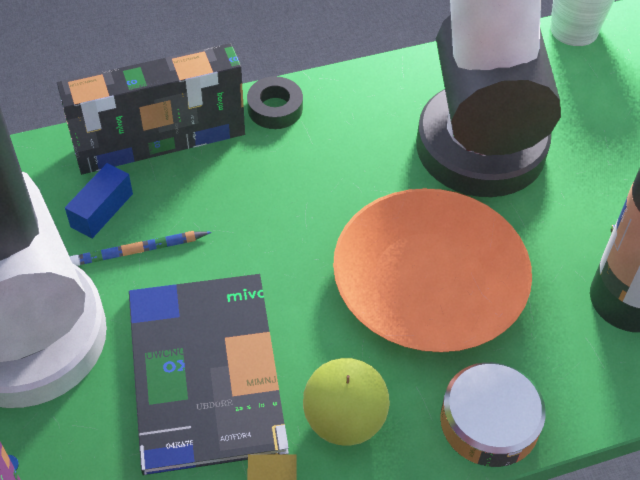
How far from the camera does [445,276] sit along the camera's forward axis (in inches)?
38.17

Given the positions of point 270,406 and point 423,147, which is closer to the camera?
point 270,406

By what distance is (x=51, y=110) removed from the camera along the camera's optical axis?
7.676ft

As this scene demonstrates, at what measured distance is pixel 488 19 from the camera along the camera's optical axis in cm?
87.7

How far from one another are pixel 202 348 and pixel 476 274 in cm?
26.7

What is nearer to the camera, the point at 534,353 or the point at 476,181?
the point at 534,353

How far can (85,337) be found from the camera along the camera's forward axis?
2.909 ft

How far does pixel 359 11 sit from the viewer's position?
8.395ft

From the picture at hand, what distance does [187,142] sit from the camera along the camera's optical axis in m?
1.05

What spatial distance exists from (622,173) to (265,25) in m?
1.60

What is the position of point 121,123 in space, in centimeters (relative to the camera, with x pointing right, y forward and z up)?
(-19.4, 100.1, 11.4)

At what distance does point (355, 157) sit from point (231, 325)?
0.24m

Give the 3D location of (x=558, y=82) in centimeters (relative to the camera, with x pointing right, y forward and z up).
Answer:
(26.3, 113.1, 17.4)

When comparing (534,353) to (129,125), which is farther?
(129,125)

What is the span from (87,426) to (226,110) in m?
0.35

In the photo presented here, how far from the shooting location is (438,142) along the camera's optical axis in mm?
1028

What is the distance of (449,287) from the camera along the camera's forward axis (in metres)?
0.96

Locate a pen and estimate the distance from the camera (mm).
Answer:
(136, 247), 976 mm
